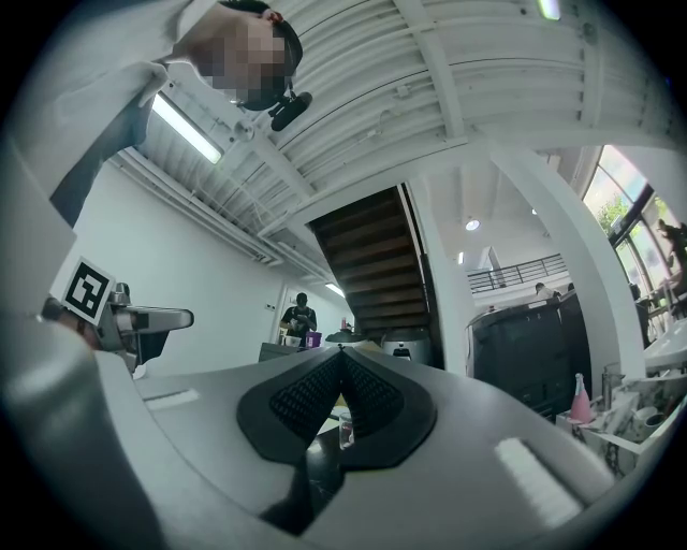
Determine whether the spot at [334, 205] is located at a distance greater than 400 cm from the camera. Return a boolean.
False

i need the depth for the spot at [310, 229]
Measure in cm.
217.2 cm

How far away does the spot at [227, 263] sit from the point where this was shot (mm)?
2280 mm

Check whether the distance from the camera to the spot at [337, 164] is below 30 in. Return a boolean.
False

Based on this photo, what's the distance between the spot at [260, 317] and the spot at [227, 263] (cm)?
105.7 cm

